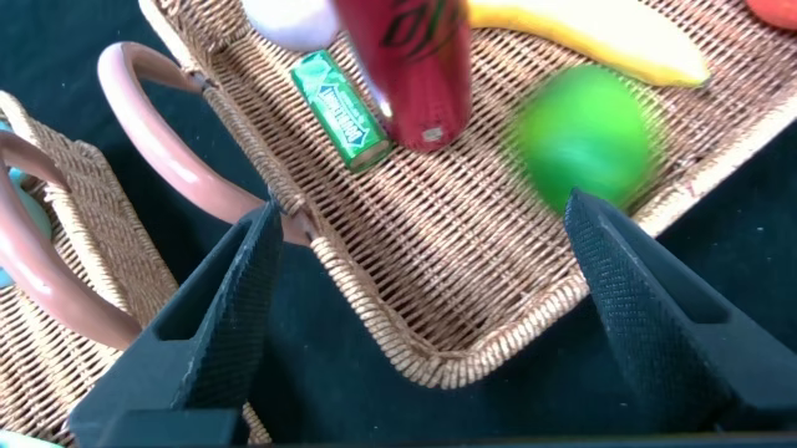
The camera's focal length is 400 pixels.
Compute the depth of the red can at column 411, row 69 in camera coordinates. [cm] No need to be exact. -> Depth: 17 centimetres.
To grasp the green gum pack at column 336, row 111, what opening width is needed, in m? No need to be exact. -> Close to 0.03 metres.
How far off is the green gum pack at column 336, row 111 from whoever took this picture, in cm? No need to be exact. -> Close to 23 centimetres.
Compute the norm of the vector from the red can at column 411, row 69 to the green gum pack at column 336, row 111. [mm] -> Approximately 74 millimetres.
